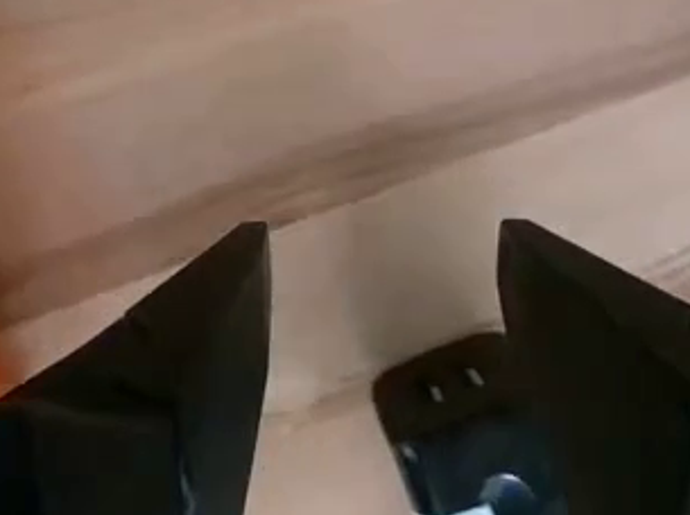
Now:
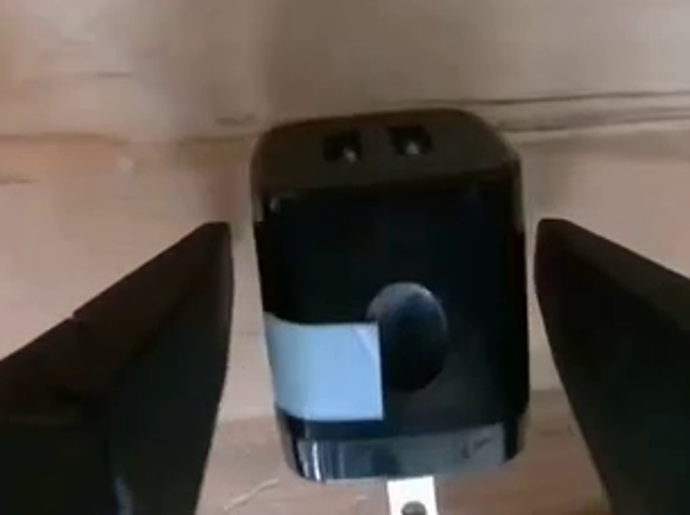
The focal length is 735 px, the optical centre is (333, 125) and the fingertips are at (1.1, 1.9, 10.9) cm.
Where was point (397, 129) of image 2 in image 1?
[457, 367]
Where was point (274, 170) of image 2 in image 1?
[400, 419]
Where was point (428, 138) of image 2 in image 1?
[484, 366]
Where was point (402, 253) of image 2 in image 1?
[491, 455]
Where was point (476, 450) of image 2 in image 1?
out of view
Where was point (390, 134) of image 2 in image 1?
[455, 370]
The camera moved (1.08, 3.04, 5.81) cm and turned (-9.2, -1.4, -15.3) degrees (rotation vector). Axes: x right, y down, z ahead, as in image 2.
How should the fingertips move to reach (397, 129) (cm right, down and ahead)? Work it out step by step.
Same point in image 1: (457, 367)
Lens distortion: small
Corrected for the turn = (457, 367) rotated by (9.2, 1.4, 15.3) degrees = (419, 269)
Parallax in y = 269 - 129 = 140 px
Pixels from centre = 269 - 125 = 144 px
Depth = (focal length · move down - pixels from centre · move ahead) / parallax = (735 · 3.04 - 144 · 5.81) / 140 = (2234.4 - 836.64) / 140 = 1397.76 / 140 = 10.0 cm
Right of the camera = (x - centre x) · depth / focal length = (397 - 333) · 10.0 / 735 = 0.9 cm
Down from the camera = (y - centre y) · depth / focal length = (129 - 125) · 10.0 / 735 = 0.1 cm
Offset = (right, down, depth) - fingertips = (0.9, 0.1, 10.0) - (1.1, 1.9, 10.9) = (-0.2, -1.8, -0.9) cm
Would the fingertips close on that exact spot? no
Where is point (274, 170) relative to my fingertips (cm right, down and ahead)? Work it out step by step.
Same point in image 1: (400, 419)
Lens distortion: small
Corrected for the turn = (400, 419) rotated by (9.2, 1.4, 15.3) degrees = (353, 300)
Parallax in y = 300 - 170 = 130 px
Pixels from centre = 300 - 125 = 175 px
Depth = (focal length · move down - pixels from centre · move ahead) / parallax = (735 · 3.04 - 175 · 5.81) / 130 = (2234.4 - 1016.75) / 130 = 1217.65 / 130 = 9.4 cm
Right of the camera = (x - centre x) · depth / focal length = (274 - 333) · 9.4 / 735 = -0.8 cm
Down from the camera = (y - centre y) · depth / focal length = (170 - 125) · 9.4 / 735 = 0.6 cm
Offset = (right, down, depth) - fingertips = (-0.8, 0.6, 9.4) - (1.1, 1.9, 10.9) = (-1.9, -1.3, -1.5) cm
Would the fingertips close on that exact spot? maybe
